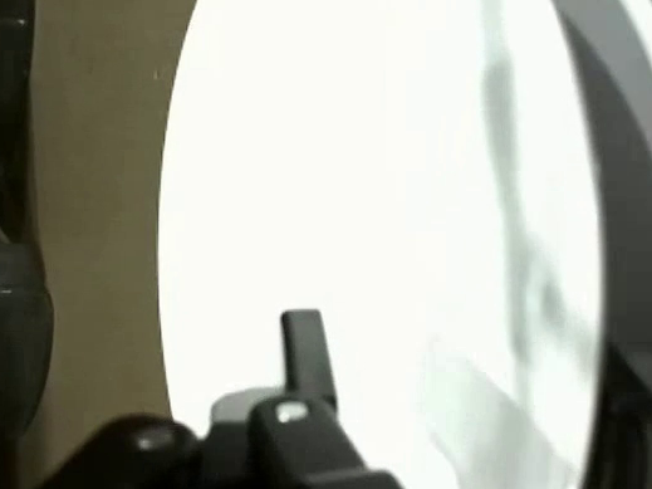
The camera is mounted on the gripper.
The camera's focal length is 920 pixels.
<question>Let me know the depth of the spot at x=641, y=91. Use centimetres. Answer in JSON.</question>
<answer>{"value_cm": 15.7}</answer>
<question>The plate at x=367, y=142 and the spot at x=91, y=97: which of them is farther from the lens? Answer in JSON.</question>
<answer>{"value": "spot at x=91, y=97"}</answer>
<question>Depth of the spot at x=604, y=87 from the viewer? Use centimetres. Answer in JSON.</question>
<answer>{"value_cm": 16.1}</answer>
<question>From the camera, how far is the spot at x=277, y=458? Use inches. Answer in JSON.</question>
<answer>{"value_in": 4.5}</answer>
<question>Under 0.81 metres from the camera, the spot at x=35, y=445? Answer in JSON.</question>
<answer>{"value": true}</answer>
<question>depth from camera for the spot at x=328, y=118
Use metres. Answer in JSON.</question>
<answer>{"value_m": 0.236}</answer>
